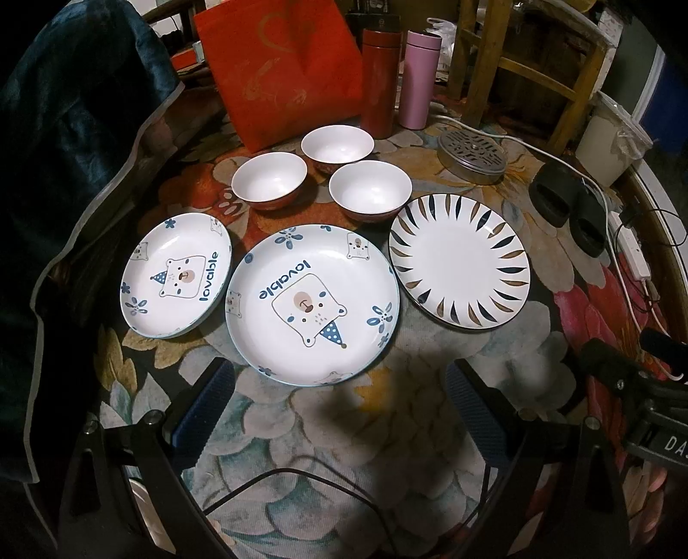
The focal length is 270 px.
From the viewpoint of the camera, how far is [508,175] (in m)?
0.418

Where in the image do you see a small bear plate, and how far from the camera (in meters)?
(175,274), 0.314 meters

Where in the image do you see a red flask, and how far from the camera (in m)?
(380, 81), 0.341 m

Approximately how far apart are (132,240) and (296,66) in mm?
401

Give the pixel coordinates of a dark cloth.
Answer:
[65, 172]

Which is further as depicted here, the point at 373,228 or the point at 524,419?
the point at 373,228

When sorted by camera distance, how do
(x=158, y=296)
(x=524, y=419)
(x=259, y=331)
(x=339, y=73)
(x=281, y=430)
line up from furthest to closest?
(x=339, y=73), (x=158, y=296), (x=259, y=331), (x=281, y=430), (x=524, y=419)

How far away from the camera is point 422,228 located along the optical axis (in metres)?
0.343

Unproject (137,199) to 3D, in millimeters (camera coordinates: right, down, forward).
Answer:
(-413, -174, 392)

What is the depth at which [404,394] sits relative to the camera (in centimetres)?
25.9

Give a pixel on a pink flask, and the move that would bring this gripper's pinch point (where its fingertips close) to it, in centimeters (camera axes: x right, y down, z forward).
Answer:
(419, 81), offset (14.3, -41.4, 23.5)

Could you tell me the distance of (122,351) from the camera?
27.0 centimetres

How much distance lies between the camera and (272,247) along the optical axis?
1.012ft

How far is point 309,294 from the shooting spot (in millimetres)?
302

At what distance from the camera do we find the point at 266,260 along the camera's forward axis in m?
0.309

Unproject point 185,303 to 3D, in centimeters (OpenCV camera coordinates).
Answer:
(-20.3, 2.2, 29.6)

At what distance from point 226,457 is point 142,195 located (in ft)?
1.619

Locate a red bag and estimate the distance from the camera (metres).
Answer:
[279, 69], 0.300 metres

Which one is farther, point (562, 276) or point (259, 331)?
point (562, 276)

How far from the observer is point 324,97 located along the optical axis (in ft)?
1.248

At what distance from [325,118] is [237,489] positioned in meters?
0.590

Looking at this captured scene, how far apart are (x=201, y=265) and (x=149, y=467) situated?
0.320 metres
